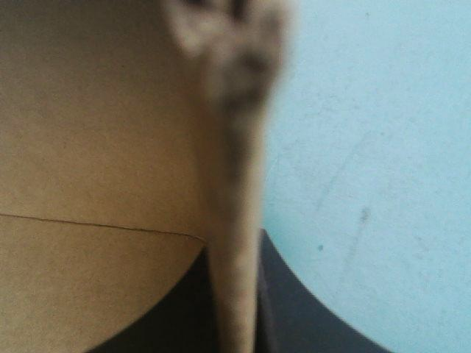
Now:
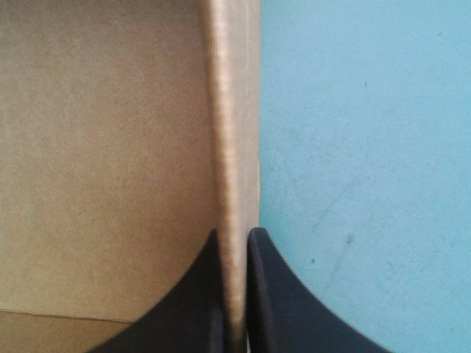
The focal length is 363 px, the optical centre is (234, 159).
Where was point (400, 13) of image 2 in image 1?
out of view
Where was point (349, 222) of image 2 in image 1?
[363, 192]
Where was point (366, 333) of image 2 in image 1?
[397, 329]
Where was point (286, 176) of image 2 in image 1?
[277, 143]
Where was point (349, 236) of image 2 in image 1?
[364, 210]
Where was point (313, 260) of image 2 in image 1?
[320, 247]
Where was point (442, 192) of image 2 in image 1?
out of view
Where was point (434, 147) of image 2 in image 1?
[462, 85]
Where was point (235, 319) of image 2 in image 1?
moved
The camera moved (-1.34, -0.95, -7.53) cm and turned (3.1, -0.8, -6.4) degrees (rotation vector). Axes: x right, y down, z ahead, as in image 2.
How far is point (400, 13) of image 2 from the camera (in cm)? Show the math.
Same point in image 1: out of view, so can't triangulate
Depth by eye ≈ 35.0 cm
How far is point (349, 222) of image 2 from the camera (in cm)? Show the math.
Same point in image 1: (363, 192)
Lens distortion: small
With the camera's turn undone = (363, 192) rotated by (-3.1, 0.8, 6.4) degrees = (364, 227)
Parallax in x = 364 - 349 = 15 px
Pixels from centre = 364 - 234 = 130 px
Depth = (focal length · move right - pixels from centre · move ahead) / parallax = (363 · (-1.34) - 130 · (-7.53)) / 15 = (-486.42 - (-978.9)) / 15 = 492.48 / 15 = 32.8 cm
